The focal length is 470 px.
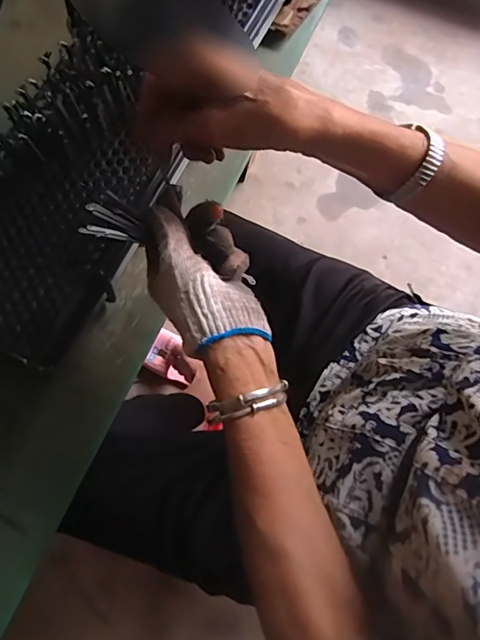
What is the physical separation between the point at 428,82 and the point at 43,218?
1.270 m

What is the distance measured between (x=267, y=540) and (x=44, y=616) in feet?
2.704

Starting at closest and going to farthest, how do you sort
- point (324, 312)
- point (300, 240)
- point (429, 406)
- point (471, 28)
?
point (429, 406) → point (324, 312) → point (300, 240) → point (471, 28)

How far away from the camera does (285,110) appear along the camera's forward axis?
30.9 cm

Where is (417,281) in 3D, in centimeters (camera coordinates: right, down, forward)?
(44.8, -10.3, 122.6)

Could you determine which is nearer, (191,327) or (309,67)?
(191,327)

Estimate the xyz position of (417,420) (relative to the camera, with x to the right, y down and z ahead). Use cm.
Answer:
(14.2, 8.0, 39.8)

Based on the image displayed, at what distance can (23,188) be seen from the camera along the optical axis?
1.296 feet

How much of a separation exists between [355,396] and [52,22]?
55.4cm

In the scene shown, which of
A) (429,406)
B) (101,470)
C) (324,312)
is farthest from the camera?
(324,312)

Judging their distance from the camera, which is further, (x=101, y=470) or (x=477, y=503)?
(x=101, y=470)

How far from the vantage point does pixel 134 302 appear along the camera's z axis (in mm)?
472

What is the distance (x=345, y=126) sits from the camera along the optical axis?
1.065 feet

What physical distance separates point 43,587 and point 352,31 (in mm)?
1567

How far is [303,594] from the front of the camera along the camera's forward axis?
307 millimetres

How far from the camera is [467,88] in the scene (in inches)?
52.91

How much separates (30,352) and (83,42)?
0.886 feet

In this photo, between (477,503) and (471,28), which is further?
(471,28)

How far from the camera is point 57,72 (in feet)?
1.226

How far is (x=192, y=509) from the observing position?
501 mm

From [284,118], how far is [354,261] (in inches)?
37.29

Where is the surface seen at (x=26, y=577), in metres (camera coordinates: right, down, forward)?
(-0.192, 0.229, 0.416)

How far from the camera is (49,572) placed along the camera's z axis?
0.919m
